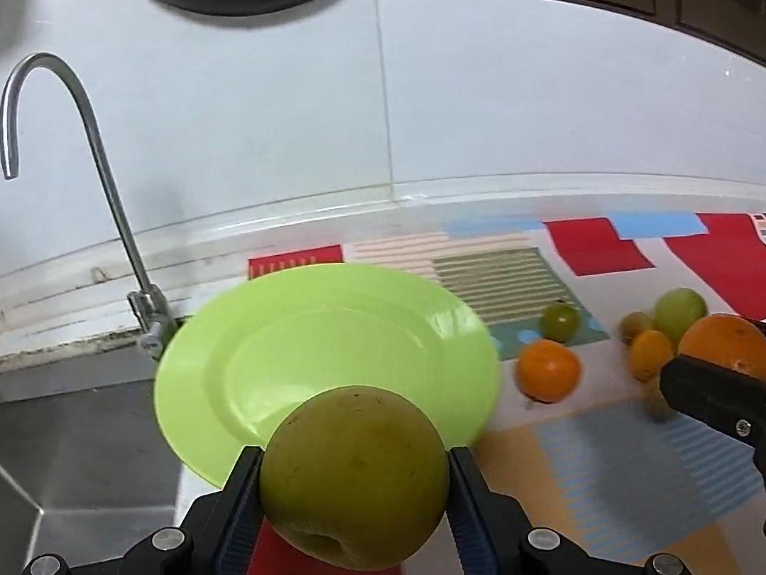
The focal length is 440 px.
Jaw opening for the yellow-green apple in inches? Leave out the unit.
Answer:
1.8
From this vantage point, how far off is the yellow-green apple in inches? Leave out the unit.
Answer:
3.5
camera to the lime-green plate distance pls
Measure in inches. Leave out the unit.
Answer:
11.9
